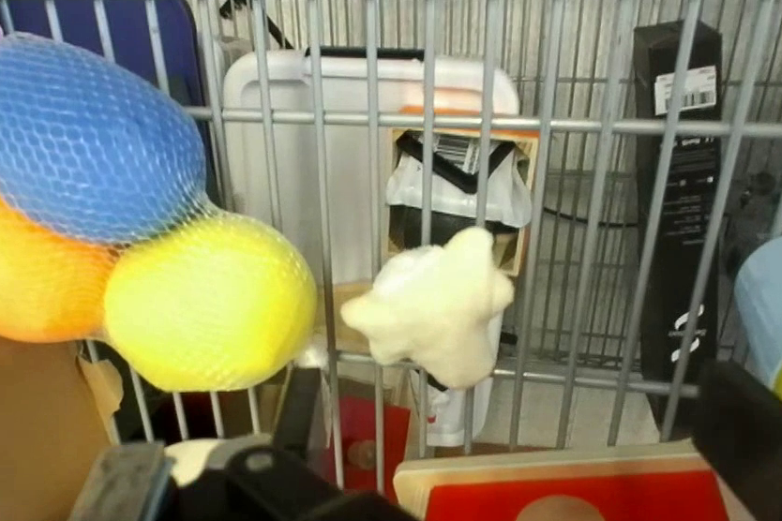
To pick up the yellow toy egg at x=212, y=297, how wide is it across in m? 0.076 m.
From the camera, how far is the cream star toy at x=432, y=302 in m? 0.242 m.
